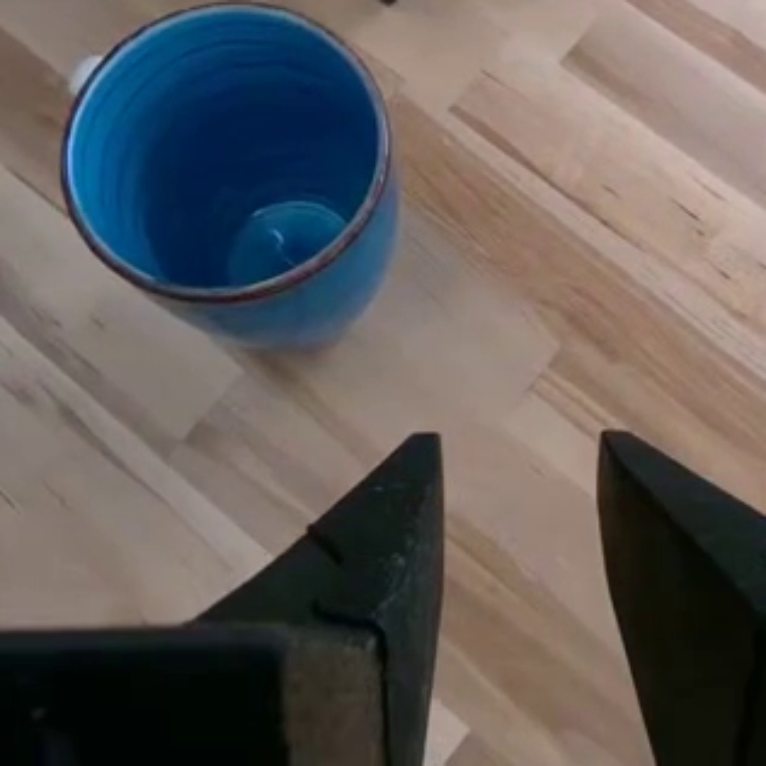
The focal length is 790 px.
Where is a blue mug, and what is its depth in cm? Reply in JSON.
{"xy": [229, 170], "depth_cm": 27.5}
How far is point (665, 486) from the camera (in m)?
0.09
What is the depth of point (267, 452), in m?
0.29
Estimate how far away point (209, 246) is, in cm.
29.0
